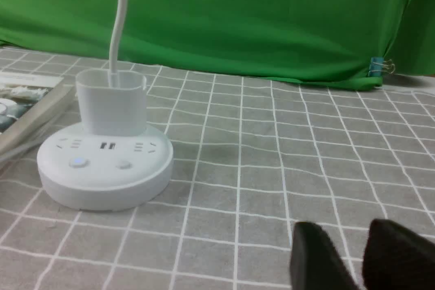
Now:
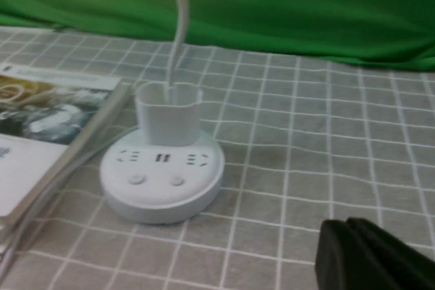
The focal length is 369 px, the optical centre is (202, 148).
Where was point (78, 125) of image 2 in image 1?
[14, 115]
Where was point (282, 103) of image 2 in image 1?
[231, 111]
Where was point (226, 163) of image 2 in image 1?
[176, 158]
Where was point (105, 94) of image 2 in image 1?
[44, 91]
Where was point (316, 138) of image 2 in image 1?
[265, 139]
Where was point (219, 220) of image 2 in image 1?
[170, 208]
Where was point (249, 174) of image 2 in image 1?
[200, 168]
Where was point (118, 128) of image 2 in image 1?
[60, 128]
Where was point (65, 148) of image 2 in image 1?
out of view
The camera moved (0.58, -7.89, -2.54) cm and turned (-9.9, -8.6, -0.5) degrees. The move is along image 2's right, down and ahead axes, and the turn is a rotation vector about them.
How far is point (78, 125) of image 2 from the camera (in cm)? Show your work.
In image 1: (14, 115)
Lens distortion: small
Without the rotation = (14, 115) rotated by (9.9, 8.6, 0.5) degrees = (75, 52)
Disparity in y = 52 − 125 = -73 px
Pixels from centre = 52 − 148 = -96 px
Depth = (focal length × move down − pixels from centre × move ahead) / disparity = (369 × (-7.89) − (-96) × (-2.54)) / (-73) = (-2911.41 − 243.84) / (-73) = -3155.25 / (-73) = 43.2 cm
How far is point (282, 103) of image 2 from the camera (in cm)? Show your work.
In image 1: (231, 111)
Lens distortion: small
Without the rotation = (231, 111) rotated by (9.9, 8.6, 0.5) degrees = (291, 43)
Disparity in y = 43 − 103 = -60 px
Pixels from centre = 43 − 148 = -105 px
Depth = (focal length × move down − pixels from centre × move ahead) / disparity = (369 × (-7.89) − (-105) × (-2.54)) / (-60) = (-2911.41 − 266.7) / (-60) = -3178.11 / (-60) = 53.0 cm
